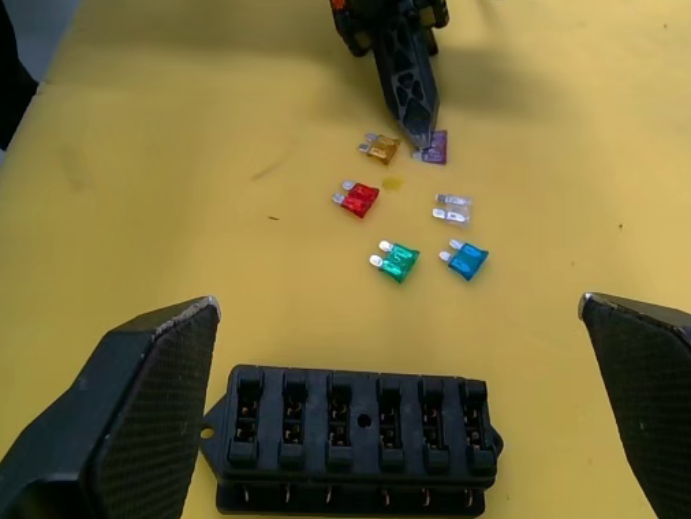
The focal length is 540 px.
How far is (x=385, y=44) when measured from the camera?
299 millimetres

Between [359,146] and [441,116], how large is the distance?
0.06 metres

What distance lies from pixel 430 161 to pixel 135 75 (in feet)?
0.55

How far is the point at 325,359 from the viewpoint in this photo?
216mm

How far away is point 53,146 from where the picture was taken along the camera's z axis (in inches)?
10.05

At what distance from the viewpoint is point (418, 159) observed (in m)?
0.29

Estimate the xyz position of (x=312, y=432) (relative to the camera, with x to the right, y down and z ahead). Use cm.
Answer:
(-1.1, 5.7, 17.4)

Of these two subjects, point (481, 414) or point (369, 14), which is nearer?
point (481, 414)

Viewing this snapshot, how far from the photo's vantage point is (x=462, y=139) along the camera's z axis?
30.2cm

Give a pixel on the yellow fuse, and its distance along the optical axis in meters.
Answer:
[381, 148], 0.286 meters

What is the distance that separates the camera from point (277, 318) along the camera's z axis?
0.22 m

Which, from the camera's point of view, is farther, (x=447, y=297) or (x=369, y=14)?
(x=369, y=14)

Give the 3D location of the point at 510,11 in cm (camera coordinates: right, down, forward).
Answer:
(12.2, -18.3, 39.0)

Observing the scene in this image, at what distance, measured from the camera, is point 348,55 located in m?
0.33

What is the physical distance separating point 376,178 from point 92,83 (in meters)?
0.16

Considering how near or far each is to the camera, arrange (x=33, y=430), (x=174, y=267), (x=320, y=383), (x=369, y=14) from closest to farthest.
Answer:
1. (x=33, y=430)
2. (x=320, y=383)
3. (x=174, y=267)
4. (x=369, y=14)

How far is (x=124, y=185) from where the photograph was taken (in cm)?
24.9
